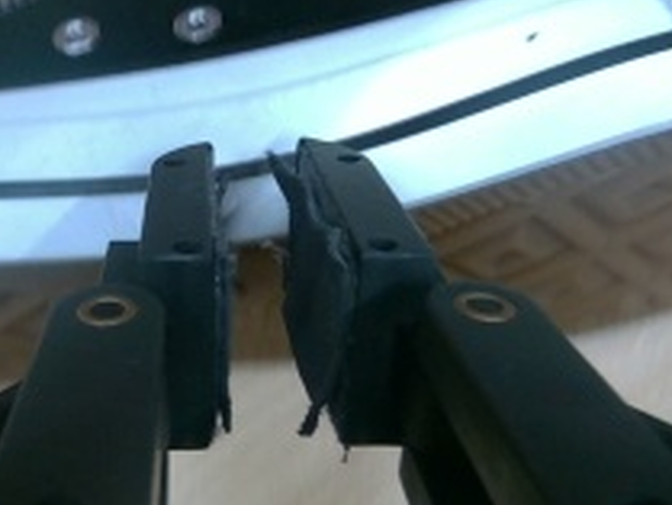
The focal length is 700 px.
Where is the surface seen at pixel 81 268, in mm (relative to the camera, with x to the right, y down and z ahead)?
(-46, 3, 120)

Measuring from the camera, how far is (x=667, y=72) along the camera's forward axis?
13.7 cm

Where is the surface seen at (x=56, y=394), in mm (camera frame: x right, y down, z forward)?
(-26, 13, 62)

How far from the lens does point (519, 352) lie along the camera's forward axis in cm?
7.4

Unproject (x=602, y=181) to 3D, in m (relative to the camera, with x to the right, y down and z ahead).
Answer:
(0.049, -0.013, 0.141)

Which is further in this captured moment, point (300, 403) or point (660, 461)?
point (300, 403)

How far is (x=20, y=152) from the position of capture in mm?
131

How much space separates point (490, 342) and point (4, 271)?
0.087 m

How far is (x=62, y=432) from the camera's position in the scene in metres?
0.058

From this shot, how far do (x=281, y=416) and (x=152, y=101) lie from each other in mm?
87

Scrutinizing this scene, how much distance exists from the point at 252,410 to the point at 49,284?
7.2cm

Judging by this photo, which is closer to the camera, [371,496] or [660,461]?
[660,461]

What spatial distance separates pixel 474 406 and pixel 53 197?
89mm

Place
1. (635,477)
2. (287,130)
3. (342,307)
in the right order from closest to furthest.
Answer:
(635,477) → (342,307) → (287,130)

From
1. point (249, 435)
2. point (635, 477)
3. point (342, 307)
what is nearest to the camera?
point (635, 477)

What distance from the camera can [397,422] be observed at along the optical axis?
91mm

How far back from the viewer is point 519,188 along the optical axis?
0.134 metres

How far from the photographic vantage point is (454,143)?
0.132 metres

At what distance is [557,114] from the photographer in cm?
13.4

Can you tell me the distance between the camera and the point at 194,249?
3.36 inches

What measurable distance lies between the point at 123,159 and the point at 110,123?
1.1cm

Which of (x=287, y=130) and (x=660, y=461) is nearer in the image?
(x=660, y=461)

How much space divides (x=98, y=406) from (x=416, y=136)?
0.288 feet
